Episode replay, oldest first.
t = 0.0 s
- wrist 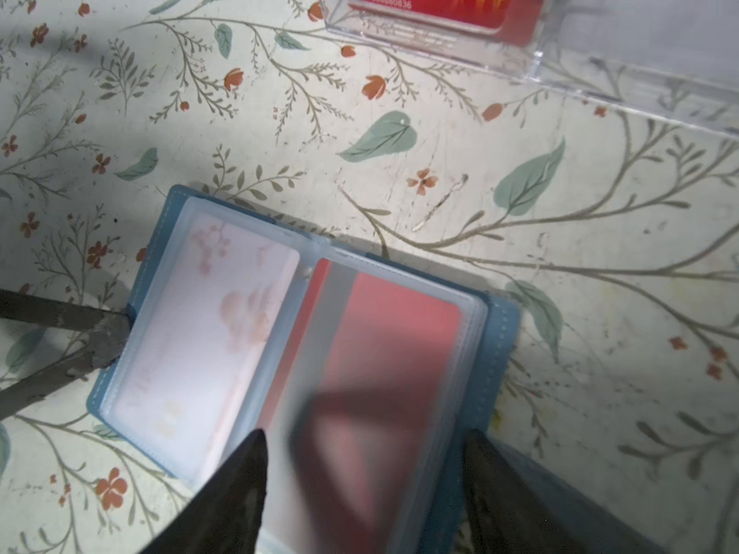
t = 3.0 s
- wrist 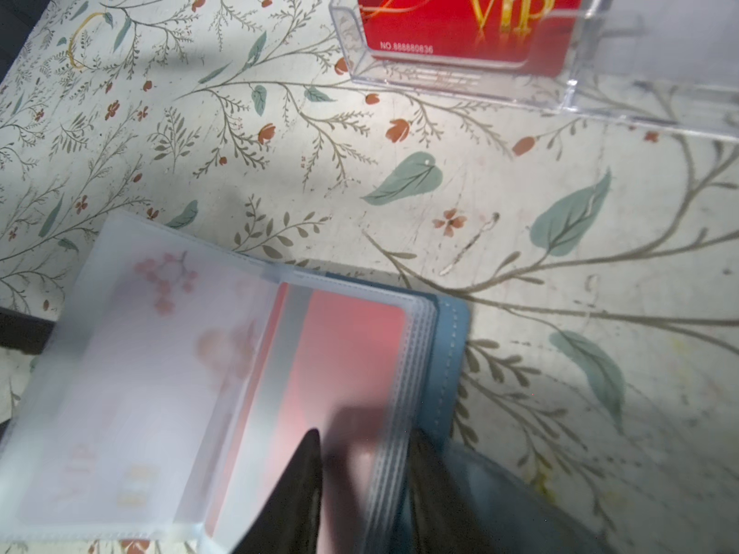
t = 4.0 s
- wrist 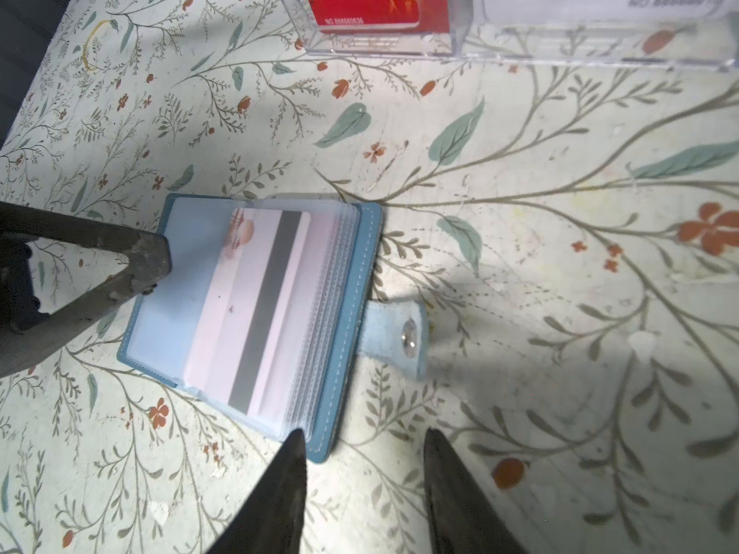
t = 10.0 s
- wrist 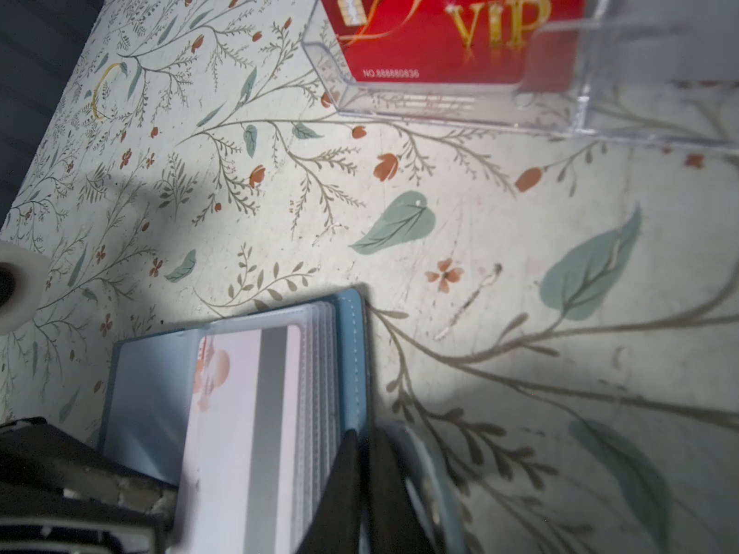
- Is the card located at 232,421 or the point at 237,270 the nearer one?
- the card located at 232,421
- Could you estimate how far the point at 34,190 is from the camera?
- 359 millimetres
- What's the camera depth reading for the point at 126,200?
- 233 millimetres
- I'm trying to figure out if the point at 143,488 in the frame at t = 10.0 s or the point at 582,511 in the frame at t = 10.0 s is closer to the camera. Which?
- the point at 582,511 in the frame at t = 10.0 s
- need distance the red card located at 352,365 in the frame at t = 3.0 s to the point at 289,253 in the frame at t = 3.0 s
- 62 millimetres
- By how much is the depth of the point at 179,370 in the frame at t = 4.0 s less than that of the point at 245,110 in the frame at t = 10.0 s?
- 26 millimetres
